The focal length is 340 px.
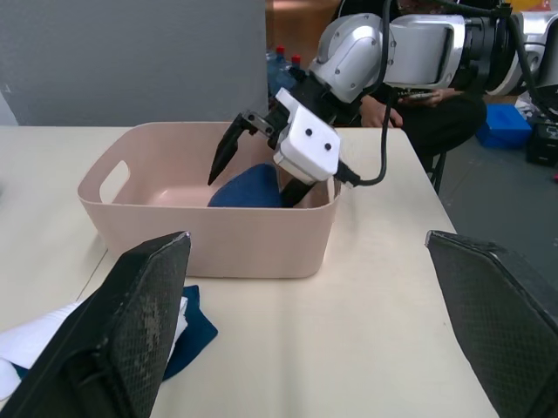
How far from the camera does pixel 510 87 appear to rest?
283mm

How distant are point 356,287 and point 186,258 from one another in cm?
25.8

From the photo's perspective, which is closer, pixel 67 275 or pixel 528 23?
pixel 528 23

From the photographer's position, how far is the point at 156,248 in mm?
79

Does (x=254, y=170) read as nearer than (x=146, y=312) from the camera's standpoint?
No

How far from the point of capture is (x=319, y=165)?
9.88 inches

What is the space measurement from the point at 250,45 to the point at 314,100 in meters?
0.415

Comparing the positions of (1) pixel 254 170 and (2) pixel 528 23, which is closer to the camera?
(2) pixel 528 23

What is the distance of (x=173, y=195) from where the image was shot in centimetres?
44.0

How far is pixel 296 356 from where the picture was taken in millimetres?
275

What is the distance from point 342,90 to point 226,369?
24.6 cm

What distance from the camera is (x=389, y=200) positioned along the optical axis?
0.434 m

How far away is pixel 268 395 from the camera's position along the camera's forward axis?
251 mm

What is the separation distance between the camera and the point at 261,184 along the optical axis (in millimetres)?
346

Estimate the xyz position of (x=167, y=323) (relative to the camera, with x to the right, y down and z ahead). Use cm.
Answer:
(-2.6, 2.7, 8.0)

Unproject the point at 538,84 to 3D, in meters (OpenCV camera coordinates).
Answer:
(0.207, -0.099, 0.271)

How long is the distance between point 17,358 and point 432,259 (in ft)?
1.013

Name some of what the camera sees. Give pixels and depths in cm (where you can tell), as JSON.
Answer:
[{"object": "person", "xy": [453, 117]}, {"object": "white sock", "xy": [35, 340], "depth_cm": 26.9}]
